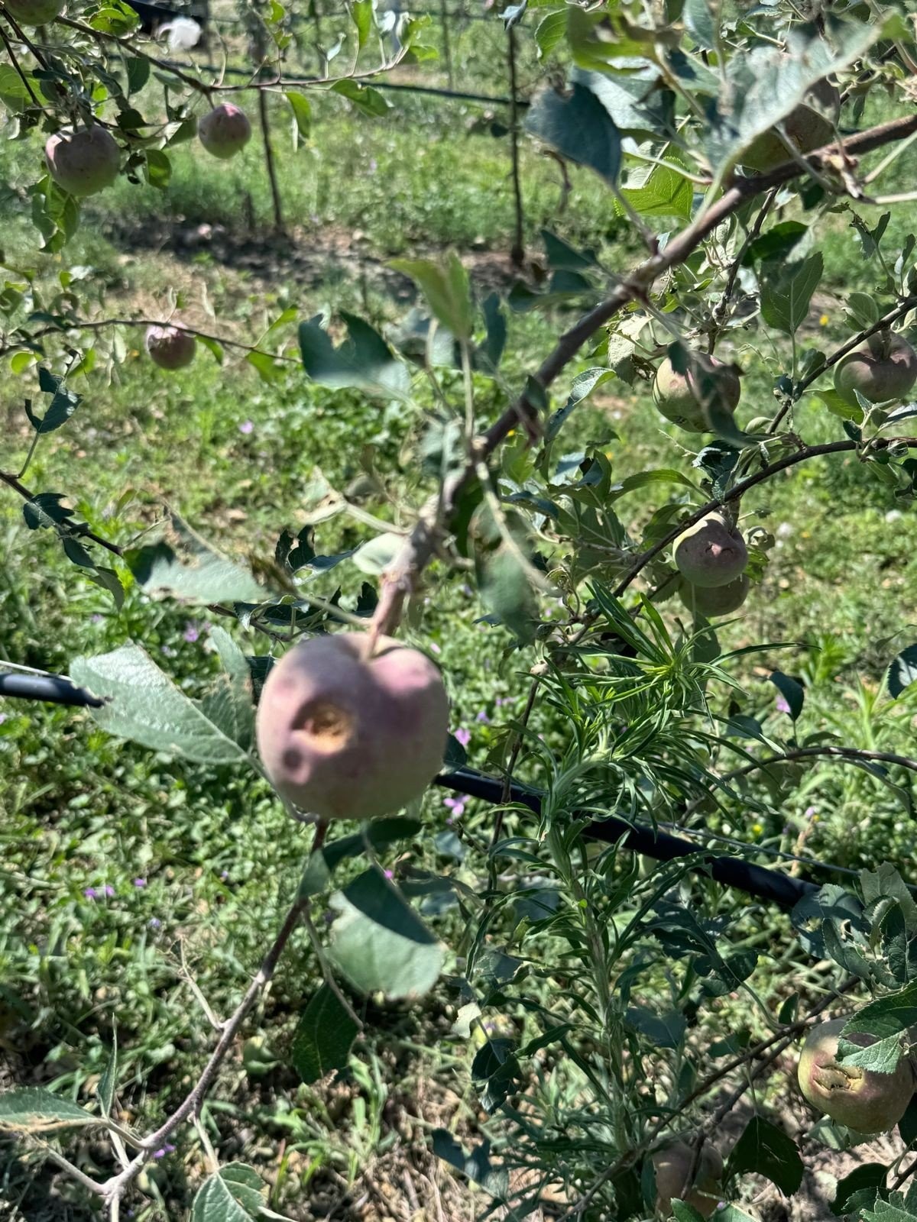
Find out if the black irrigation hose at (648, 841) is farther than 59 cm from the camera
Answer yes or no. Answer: yes
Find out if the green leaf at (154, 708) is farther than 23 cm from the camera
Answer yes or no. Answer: yes
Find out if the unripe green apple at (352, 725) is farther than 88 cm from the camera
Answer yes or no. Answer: no
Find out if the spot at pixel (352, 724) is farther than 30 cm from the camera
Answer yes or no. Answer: yes
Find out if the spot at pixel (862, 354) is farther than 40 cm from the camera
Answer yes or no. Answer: yes
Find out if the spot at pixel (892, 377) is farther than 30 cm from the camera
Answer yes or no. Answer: yes
